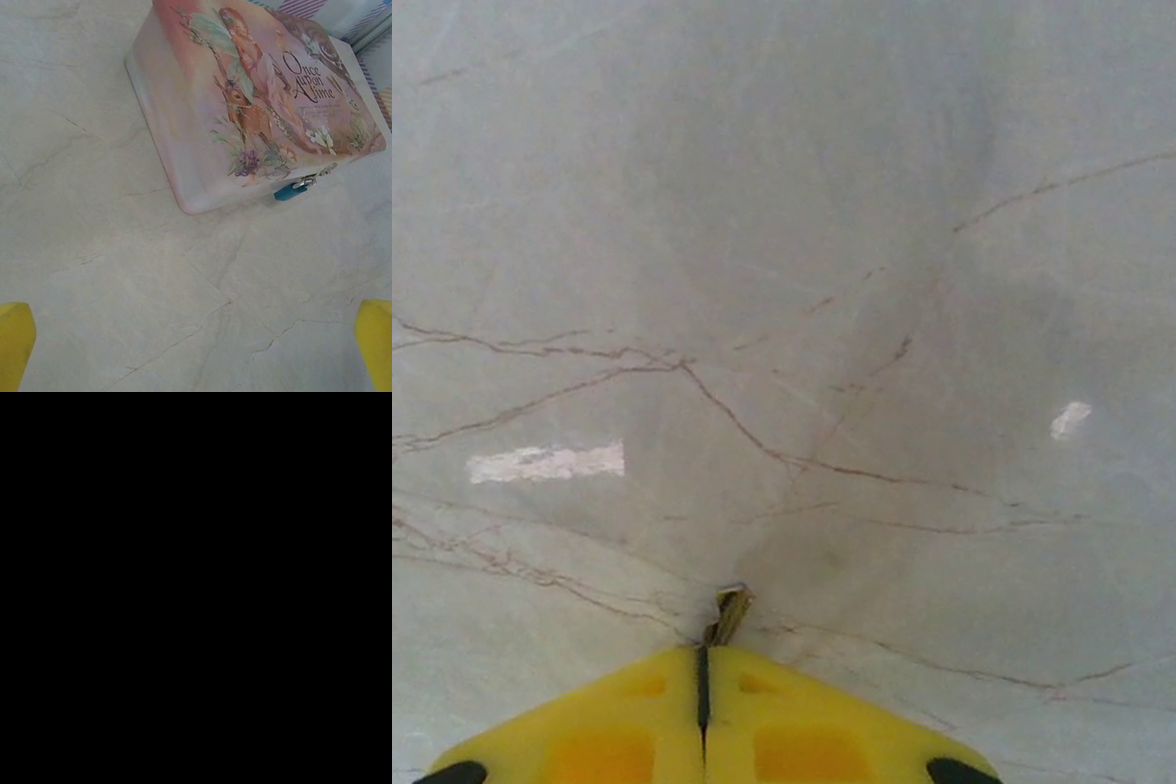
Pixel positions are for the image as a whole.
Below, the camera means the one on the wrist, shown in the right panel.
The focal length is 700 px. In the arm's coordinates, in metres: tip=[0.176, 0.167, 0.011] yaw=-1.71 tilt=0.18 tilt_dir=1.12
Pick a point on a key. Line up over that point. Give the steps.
Key: pixel (731, 616)
Going straight down, the gripper lands at: (708, 663)
Error right in the picture ≈ 0.004 m
Error up in the picture ≈ 0.010 m
Picture right, in the arm's axes = (cos(yaw), sin(yaw)) = (cos(-1.71), sin(-1.71)) = (-0.139, -0.990)
Picture up, in the arm's axes = (-sin(yaw), cos(yaw)) = (0.990, -0.139)
Move = error right × picture right + error up × picture up = 0.004 × (-0.139, -0.990) + 0.010 × (0.990, -0.139) = (0.009, -0.005) m
Target = tip + move = (0.176, 0.167) + (0.009, -0.005) = (0.185, 0.162) m
Length of the move = √(0.009² + (-0.005)²) = 0.010 m
Already lined up (within 0.02 m)? 0.010 < 0.02, so yes
